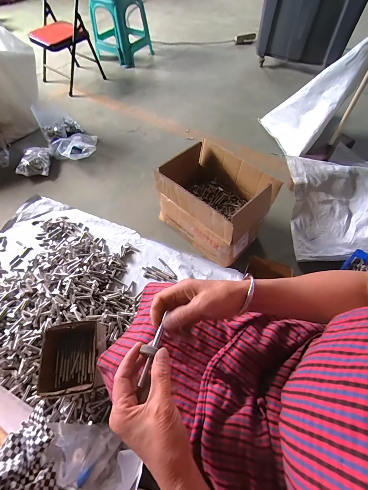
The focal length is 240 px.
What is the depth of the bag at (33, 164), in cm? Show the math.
Endpoints: (17, 165), (50, 165)
Actual span ≈ 16.5 cm
Span in the image = 50 − 17 = 33 px
Distance from the camera = focal length × actual span / span in the image = 240 × 16.5 / 33 = 120.0 cm
